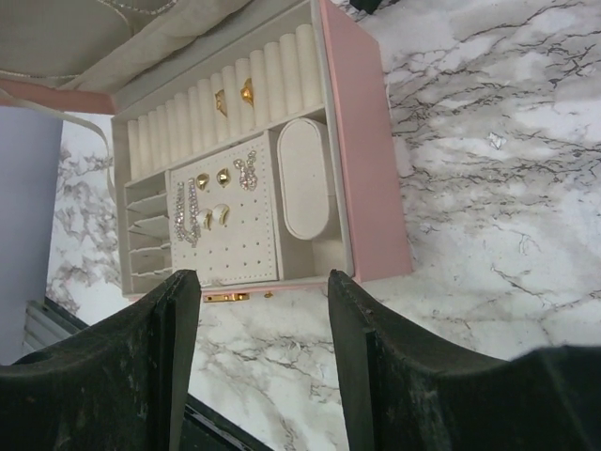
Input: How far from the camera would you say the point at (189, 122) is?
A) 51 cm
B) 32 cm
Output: B) 32 cm
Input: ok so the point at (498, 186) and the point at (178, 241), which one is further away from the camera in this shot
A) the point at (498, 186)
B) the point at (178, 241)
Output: B) the point at (178, 241)
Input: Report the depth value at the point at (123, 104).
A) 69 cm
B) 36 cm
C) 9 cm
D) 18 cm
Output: B) 36 cm
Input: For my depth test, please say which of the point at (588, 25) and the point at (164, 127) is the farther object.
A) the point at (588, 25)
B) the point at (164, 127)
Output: B) the point at (164, 127)
